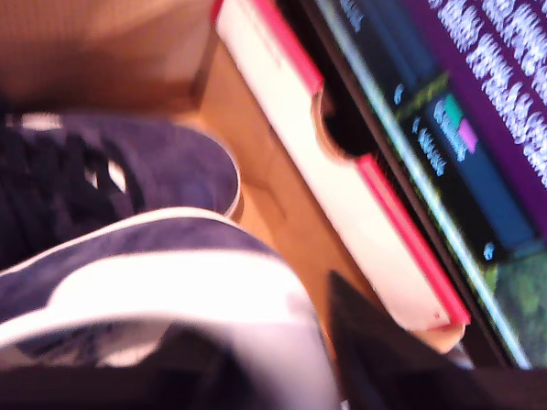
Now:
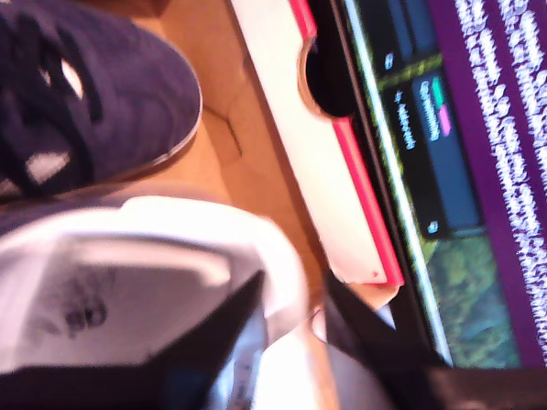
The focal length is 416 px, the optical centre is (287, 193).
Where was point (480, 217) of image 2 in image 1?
[535, 231]
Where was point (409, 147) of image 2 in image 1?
[439, 173]
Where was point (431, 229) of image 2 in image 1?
[487, 255]
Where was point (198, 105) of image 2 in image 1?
[236, 180]
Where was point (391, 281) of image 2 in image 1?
[455, 320]
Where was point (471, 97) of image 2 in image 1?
[487, 107]
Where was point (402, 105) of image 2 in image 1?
[422, 133]
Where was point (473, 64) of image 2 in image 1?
[478, 76]
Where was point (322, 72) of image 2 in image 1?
[338, 122]
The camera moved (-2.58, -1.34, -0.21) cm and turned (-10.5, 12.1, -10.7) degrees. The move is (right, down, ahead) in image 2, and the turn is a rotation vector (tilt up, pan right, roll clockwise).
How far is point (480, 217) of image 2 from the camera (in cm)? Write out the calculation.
Match in image 1: (535, 231)
Lens distortion: small
Without the rotation = (535, 231) rotated by (10.5, -12.1, 10.7) degrees = (423, 188)
Parallax in x = 423 - 480 = -57 px
Pixels from centre = 423 - 287 = 136 px
Depth = (focal length * move right - pixels from centre * move ahead) / parallax = (416 * (-2.58) - 136 * (-0.21)) / (-57) = (-1073.28 - (-28.56)) / (-57) = -1044.72 / (-57) = 18.3 cm
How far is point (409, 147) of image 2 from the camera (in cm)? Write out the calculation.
Match in image 1: (439, 173)
Lens distortion: small
Without the rotation = (439, 173) rotated by (10.5, -12.1, 10.7) degrees = (355, 118)
Parallax in x = 355 - 409 = -54 px
Pixels from centre = 355 - 287 = 68 px
Depth = (focal length * move right - pixels from centre * move ahead) / parallax = (416 * (-2.58) - 68 * (-0.21)) / (-54) = (-1073.28 - (-14.28)) / (-54) = -1059 / (-54) = 19.6 cm
